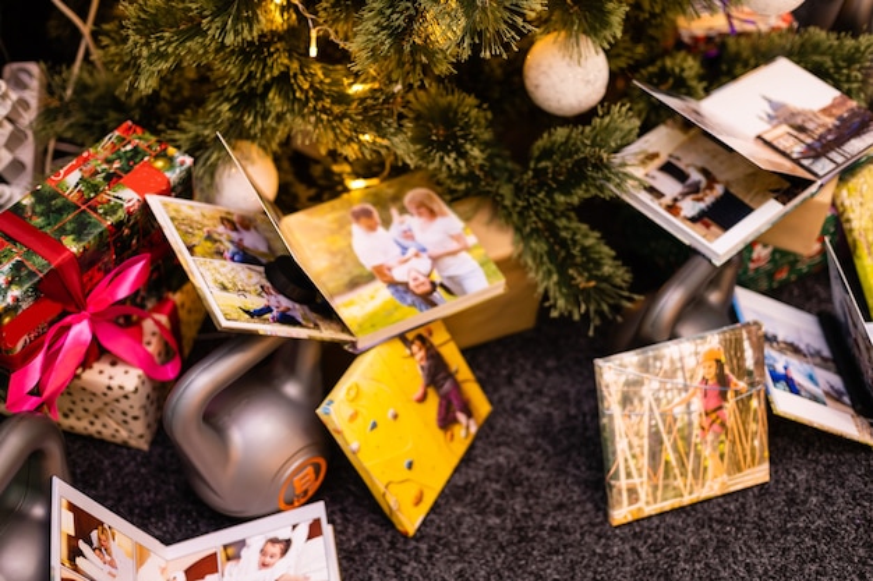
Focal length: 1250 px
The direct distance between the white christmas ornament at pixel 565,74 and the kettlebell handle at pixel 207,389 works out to 55 cm.
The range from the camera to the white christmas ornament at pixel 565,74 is 148 cm.
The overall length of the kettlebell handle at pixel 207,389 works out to 15 cm.
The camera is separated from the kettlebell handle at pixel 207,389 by 139 cm.
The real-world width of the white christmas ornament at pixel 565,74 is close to 10 cm.
